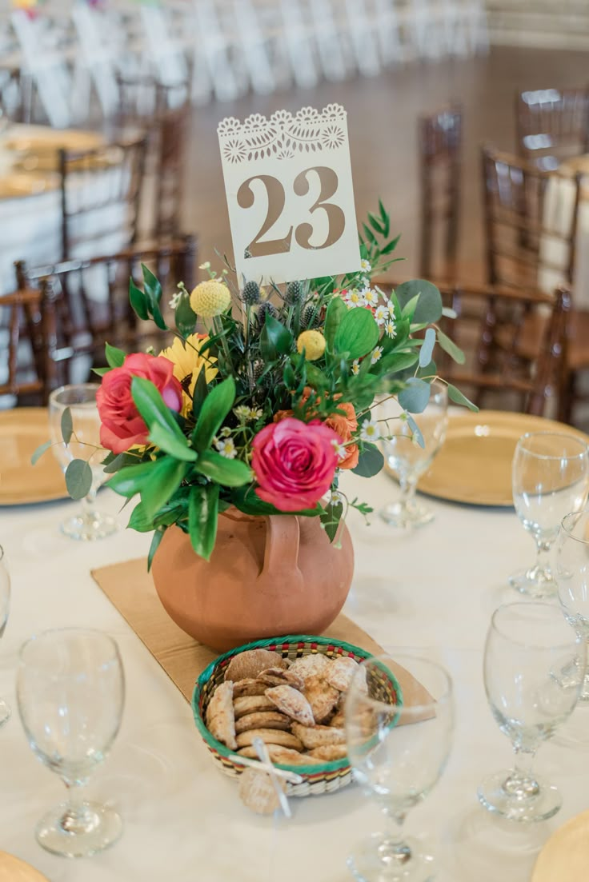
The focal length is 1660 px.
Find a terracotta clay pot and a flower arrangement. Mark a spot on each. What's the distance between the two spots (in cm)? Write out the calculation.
Terracotta clay pot: pixel (254, 579), depth ≈ 166.6 cm
Flower arrangement: pixel (265, 396), depth ≈ 163.4 cm
Difference across the image ≈ 18.3 cm
Depth difference = 166.6 - 163.4 = 3.2 cm
Total distance = √(difference across the image² + depth difference²) = √(18.3² + 3.2²) = 18.6 cm
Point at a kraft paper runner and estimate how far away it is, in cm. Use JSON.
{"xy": [193, 652], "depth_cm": 175.3}
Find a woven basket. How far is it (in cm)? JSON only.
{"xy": [290, 651], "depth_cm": 166.4}
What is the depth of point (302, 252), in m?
1.667
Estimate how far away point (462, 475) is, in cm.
219.9
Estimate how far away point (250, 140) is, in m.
1.652
